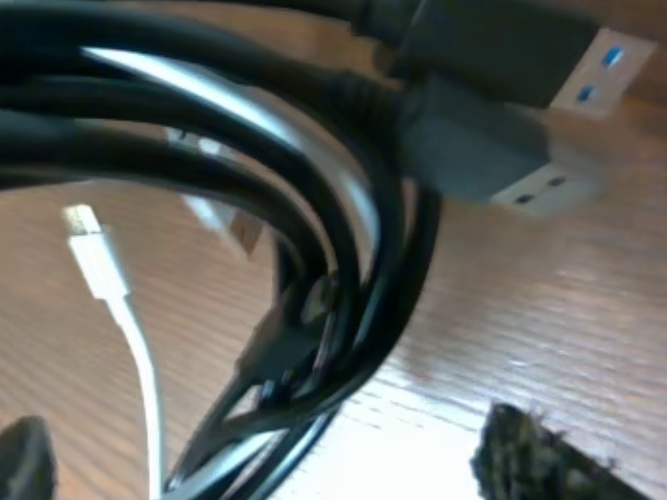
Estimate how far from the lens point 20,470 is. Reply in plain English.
The camera is separated from point 20,470 by 84 mm.
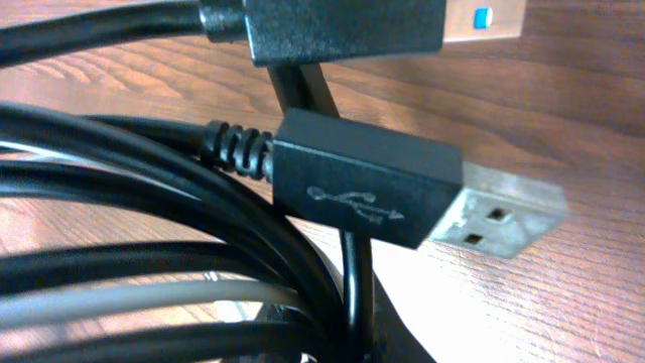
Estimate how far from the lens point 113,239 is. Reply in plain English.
The camera is separated from point 113,239 by 329 mm.
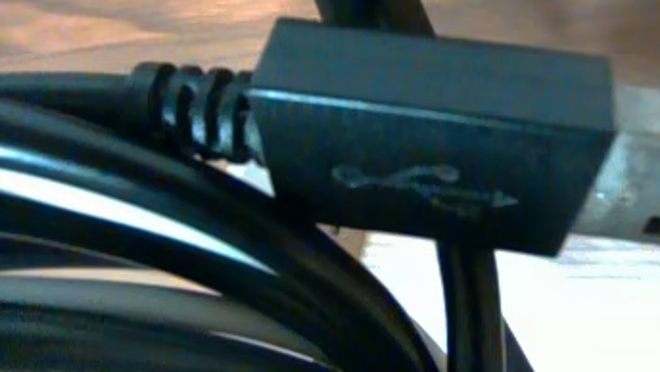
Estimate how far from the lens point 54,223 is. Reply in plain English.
The camera is separated from point 54,223 by 69 mm.
